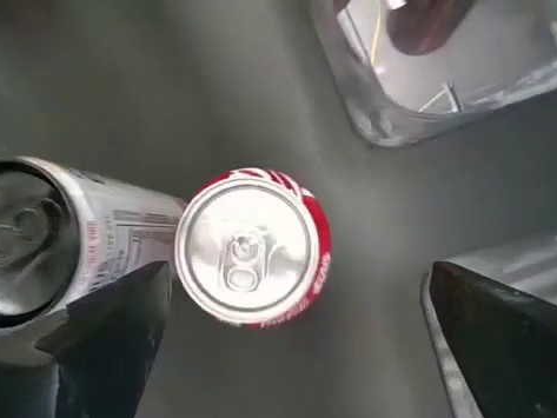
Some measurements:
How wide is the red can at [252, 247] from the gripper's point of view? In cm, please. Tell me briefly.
Edge to edge, the red can at [252, 247] spans 5.7cm.
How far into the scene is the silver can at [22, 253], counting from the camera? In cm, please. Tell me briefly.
Looking through the camera, the silver can at [22, 253] is about 12.2cm away.
